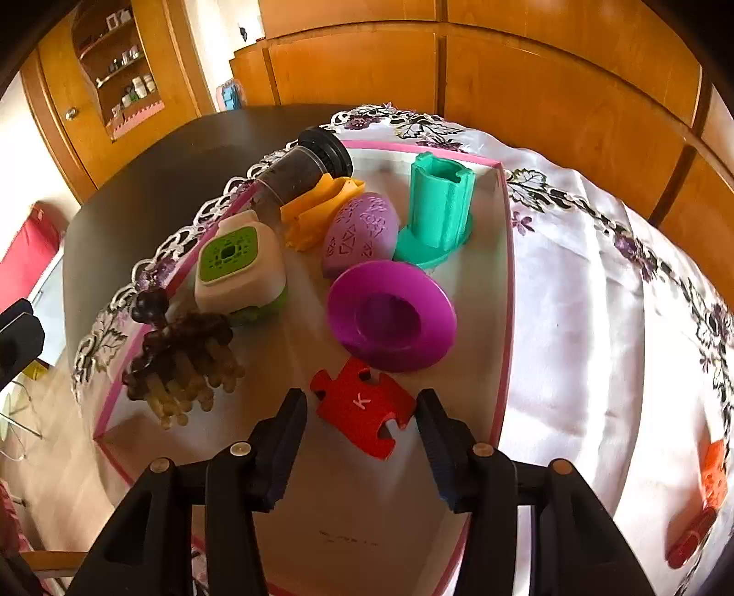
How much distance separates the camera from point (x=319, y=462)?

0.117 m

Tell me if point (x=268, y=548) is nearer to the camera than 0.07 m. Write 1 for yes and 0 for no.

0

